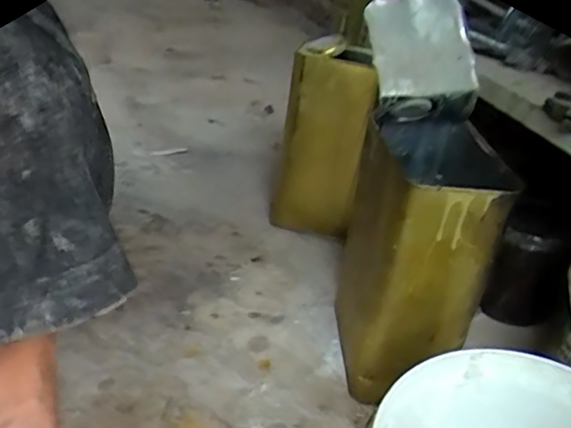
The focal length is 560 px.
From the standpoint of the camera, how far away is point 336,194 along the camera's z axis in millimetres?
855

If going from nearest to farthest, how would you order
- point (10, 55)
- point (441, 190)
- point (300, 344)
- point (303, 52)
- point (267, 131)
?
point (10, 55) → point (441, 190) → point (300, 344) → point (303, 52) → point (267, 131)

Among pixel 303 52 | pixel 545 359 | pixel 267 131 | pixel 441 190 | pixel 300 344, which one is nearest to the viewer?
pixel 545 359

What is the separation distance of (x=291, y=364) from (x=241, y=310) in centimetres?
10.2

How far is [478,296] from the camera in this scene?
51.6 centimetres

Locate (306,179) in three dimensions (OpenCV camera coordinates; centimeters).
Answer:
(3.4, -5.5, 88.5)

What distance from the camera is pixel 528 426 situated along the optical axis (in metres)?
0.42

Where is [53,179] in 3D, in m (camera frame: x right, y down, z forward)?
(-0.079, -0.012, 0.189)

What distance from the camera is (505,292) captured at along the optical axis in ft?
2.23

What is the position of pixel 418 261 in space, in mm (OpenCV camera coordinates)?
(116, 41, 484)

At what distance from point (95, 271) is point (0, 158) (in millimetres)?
49

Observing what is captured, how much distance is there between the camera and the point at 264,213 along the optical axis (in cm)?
87.3

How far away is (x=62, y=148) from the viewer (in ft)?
0.62

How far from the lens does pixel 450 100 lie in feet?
1.79

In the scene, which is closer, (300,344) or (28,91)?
(28,91)

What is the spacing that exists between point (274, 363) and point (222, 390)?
2.61 inches

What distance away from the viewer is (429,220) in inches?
18.11

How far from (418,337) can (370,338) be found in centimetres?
4.9

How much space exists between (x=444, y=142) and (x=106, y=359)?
0.44 meters

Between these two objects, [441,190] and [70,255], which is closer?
[70,255]

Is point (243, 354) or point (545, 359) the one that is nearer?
point (545, 359)

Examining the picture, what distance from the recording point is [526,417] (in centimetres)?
42.1

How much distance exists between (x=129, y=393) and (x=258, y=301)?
0.650 ft
